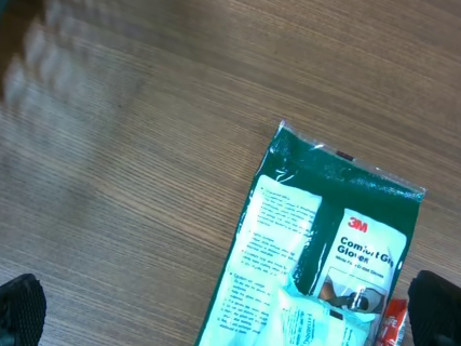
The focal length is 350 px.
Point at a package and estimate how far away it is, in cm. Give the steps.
Position in the image: (330, 211)
Edge pixels: (234, 241), (389, 296)
Apparent size = √((389 - 234)² + (296 - 241)²) = 164 px
Physical size ≈ 12.7 cm
Depth = focal length · physical size / apparent size = 350 · 12.7 / 164 = 27.1 cm
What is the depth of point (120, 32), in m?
0.298
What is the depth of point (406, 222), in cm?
28.3
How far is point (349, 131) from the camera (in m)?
0.300
